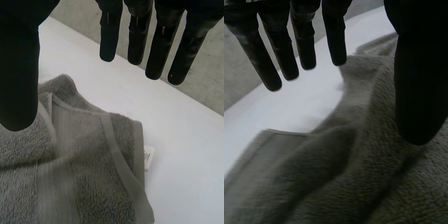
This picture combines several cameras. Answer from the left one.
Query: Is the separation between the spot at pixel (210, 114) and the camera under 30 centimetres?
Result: no
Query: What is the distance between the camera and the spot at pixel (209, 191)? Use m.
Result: 0.368 metres
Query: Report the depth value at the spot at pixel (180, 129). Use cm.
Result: 48.6 centimetres
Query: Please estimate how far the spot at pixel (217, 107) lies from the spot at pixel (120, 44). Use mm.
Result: 408 millimetres
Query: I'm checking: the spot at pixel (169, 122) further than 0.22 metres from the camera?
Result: yes
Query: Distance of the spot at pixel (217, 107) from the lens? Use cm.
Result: 60.4 centimetres
